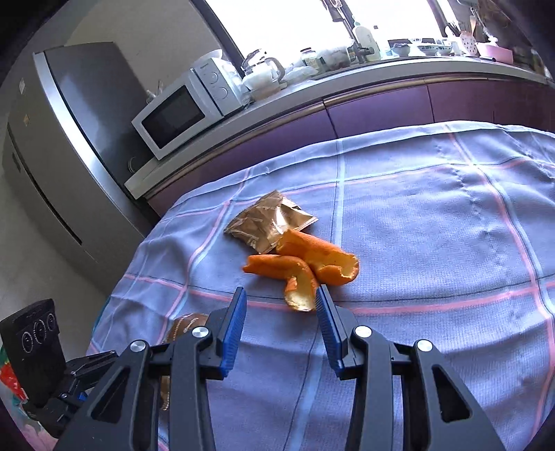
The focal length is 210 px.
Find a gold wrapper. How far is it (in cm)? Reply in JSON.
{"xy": [261, 224], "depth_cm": 22.1}
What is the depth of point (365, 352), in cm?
6.6
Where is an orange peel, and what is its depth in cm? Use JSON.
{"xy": [334, 266], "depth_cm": 13.0}
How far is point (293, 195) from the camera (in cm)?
25.2
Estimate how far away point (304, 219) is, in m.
0.21
